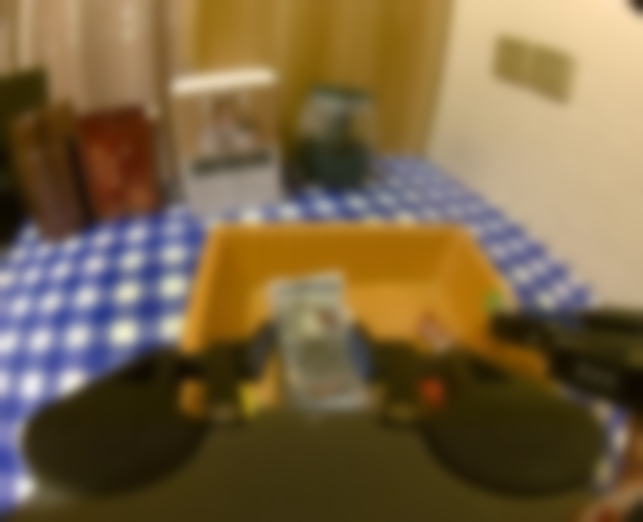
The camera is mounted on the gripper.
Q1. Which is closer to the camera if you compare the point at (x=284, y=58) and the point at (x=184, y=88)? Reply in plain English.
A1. Between the point at (x=284, y=58) and the point at (x=184, y=88), the lens is nearest to the point at (x=184, y=88).

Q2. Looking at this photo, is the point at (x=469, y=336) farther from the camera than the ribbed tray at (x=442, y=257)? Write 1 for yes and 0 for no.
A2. 0

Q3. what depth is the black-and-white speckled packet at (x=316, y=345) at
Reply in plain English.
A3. Judging by eye, the black-and-white speckled packet at (x=316, y=345) is 14.2 centimeters from the camera.

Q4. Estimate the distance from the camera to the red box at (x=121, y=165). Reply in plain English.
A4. The depth of the red box at (x=121, y=165) is 33.1 centimeters.

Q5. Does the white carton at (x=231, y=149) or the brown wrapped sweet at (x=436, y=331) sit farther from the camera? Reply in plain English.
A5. Between the brown wrapped sweet at (x=436, y=331) and the white carton at (x=231, y=149), the one that lies farther from the camera is the white carton.

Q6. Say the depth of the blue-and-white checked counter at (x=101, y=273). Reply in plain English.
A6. Relative to the camera, the blue-and-white checked counter at (x=101, y=273) sits at a depth of 29.3 centimeters.

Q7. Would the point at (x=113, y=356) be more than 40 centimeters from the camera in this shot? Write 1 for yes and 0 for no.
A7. 0

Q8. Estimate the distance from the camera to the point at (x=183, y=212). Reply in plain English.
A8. From the lens, the point at (x=183, y=212) is about 40.8 centimeters away.

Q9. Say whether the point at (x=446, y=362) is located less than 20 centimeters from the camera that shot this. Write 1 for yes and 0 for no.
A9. 1

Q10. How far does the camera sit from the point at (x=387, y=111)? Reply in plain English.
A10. The camera is separated from the point at (x=387, y=111) by 55.9 centimeters.

